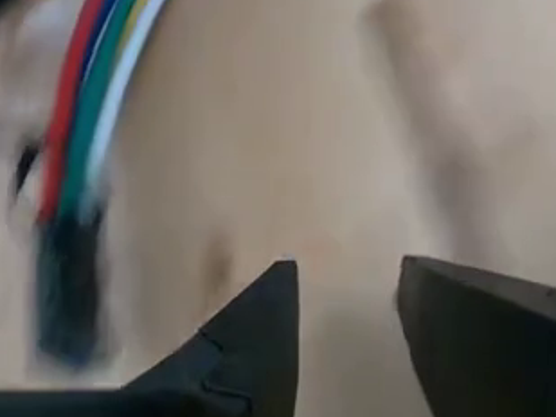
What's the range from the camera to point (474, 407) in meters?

0.075 metres

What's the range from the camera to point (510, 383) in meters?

0.066 metres

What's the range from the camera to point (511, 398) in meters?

0.066 metres

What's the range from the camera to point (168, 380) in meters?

0.057 metres

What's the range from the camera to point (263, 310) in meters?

0.075 metres

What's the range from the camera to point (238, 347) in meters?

0.064 metres

